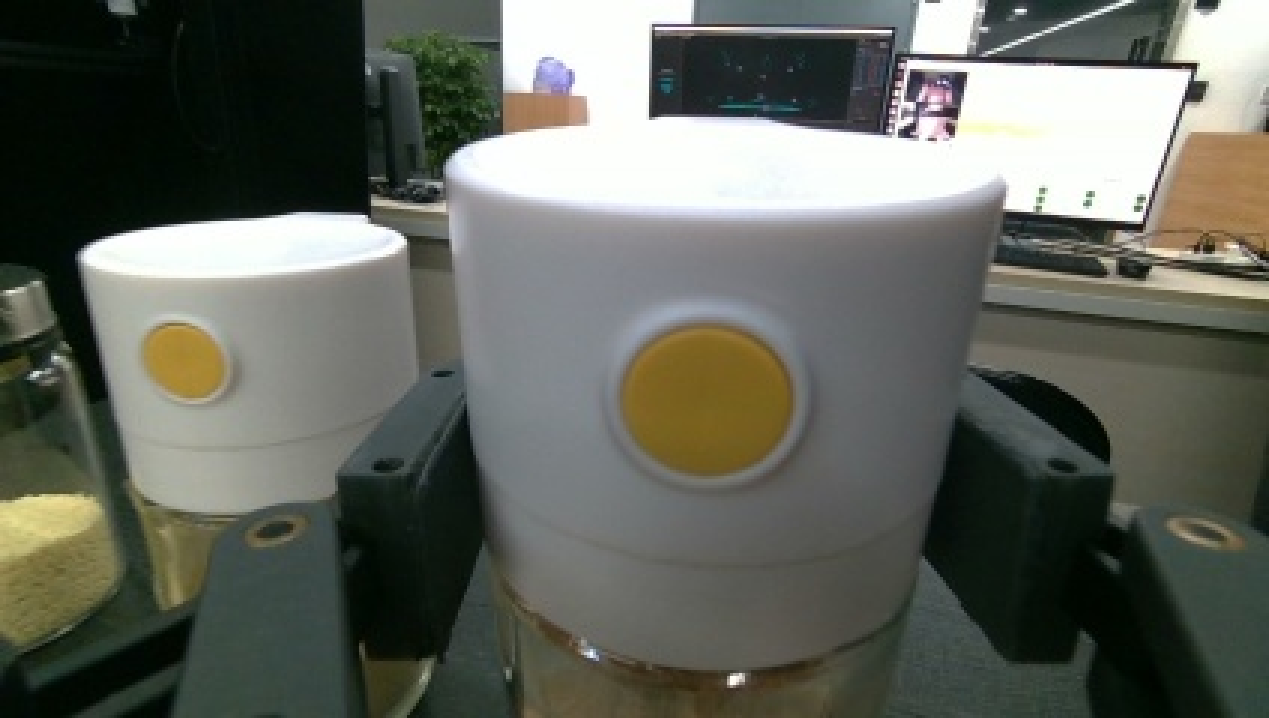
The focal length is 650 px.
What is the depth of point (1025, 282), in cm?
132.7
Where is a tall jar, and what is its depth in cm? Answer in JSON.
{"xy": [58, 539], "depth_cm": 19.1}
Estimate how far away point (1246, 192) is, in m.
3.161
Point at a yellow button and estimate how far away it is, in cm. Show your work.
Pixel: (707, 384)
Edge pixels: (621, 402), (791, 402)
Size in pixels = 791 - 621 = 170 px
True size: about 1.5 cm
Distance from the camera = focal length * true size / size in pixels = 650 * 1.5 / 170 = 5.7 cm
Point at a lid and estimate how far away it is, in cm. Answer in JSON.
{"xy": [34, 306], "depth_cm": 18.0}
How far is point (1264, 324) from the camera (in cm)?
121.9
